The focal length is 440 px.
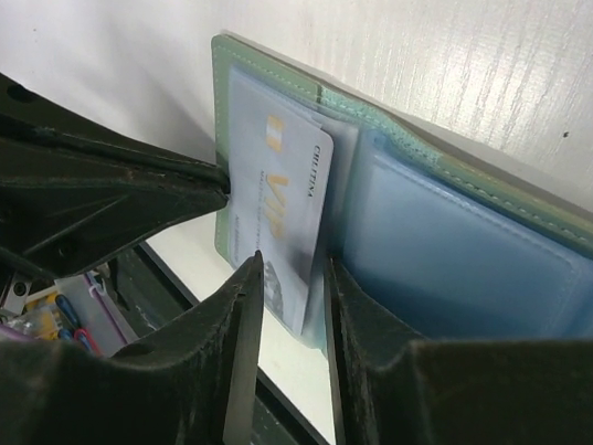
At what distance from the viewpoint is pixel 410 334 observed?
0.084 meters

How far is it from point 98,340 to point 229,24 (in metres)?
0.640

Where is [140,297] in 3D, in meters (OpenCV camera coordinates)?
(-0.136, 0.066, 0.385)

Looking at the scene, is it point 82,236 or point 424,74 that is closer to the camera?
point 424,74

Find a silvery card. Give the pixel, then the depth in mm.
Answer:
(281, 191), 149 mm

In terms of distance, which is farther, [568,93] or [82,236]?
[82,236]

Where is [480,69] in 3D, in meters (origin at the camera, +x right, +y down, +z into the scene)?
(0.040, -0.033, 0.091)

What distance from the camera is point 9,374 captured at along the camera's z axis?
3.4cm

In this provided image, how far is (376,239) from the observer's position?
0.122m

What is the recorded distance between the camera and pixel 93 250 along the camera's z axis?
0.188 metres

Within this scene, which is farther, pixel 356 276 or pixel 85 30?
pixel 85 30

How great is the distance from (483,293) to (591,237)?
0.026 meters

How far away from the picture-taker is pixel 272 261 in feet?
0.554

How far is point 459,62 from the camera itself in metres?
0.094

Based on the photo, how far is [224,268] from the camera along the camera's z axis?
229 millimetres

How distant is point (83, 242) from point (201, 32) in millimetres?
100

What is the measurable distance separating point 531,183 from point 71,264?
17.6 centimetres

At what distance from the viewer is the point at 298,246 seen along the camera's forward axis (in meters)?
0.150
